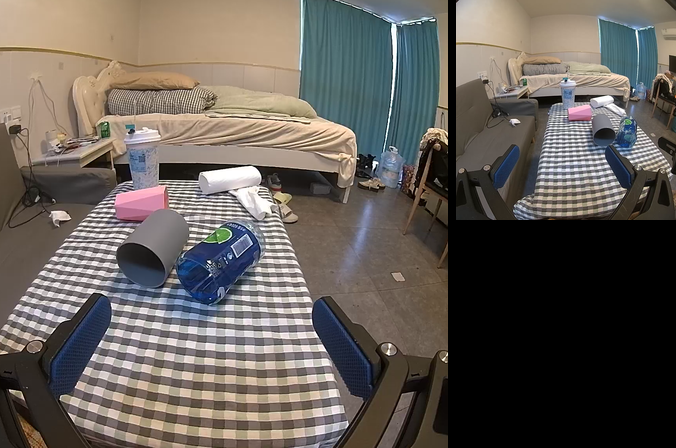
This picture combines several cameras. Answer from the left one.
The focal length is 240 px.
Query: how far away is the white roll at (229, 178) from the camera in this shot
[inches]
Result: 21.7 in
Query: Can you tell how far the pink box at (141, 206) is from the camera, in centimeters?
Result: 40.9 cm
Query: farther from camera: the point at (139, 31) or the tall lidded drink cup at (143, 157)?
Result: The point at (139, 31)
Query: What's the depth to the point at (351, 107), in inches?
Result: 110.8 in
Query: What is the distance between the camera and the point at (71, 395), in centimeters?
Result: 14.8 cm
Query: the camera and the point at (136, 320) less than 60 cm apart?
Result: Yep
